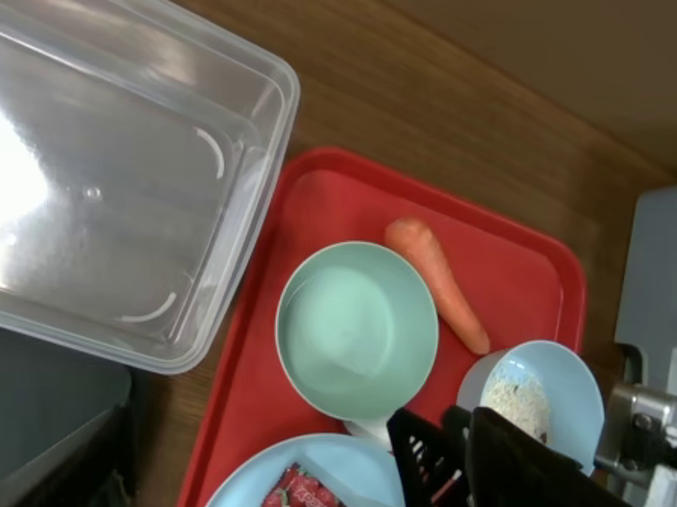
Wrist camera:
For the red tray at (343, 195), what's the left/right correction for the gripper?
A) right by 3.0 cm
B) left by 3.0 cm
A
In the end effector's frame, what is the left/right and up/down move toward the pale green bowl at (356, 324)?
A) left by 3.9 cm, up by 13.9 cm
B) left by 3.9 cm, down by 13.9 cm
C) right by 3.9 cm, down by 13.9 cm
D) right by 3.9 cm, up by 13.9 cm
C
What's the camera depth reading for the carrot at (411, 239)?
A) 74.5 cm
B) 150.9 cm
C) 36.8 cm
C
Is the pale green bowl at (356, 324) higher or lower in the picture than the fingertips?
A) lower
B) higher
B
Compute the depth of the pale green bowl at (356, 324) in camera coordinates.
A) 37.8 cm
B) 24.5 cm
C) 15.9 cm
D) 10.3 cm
A
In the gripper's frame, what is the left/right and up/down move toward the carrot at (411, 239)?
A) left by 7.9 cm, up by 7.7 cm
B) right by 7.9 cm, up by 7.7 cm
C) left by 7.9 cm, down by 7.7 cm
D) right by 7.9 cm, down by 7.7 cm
D
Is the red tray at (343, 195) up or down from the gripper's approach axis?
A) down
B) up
A
